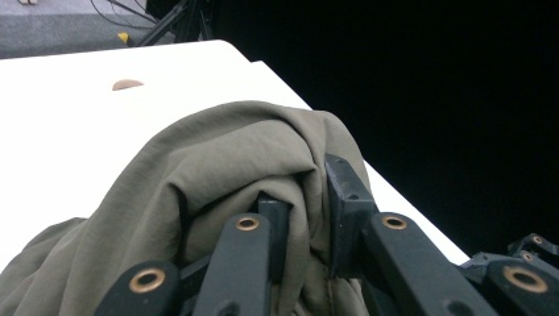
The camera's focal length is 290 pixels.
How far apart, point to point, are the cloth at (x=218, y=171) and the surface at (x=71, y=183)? Approximately 10.0 inches.
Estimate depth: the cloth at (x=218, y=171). Approximately 3.3 inches.
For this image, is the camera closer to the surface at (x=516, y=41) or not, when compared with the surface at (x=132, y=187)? No.
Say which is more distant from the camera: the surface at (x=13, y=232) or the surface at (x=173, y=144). The surface at (x=13, y=232).
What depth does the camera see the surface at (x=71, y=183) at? Approximately 10.5 inches.
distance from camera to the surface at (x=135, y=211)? Approximately 3.5 inches.
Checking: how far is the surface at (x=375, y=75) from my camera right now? Approximately 40.4 inches.
